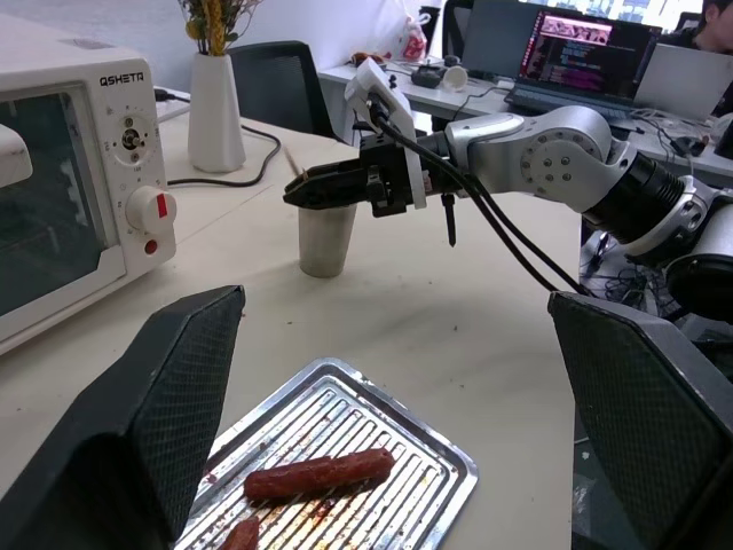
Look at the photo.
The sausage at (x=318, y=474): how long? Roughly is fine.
9 centimetres
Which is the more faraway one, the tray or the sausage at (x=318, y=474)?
the tray
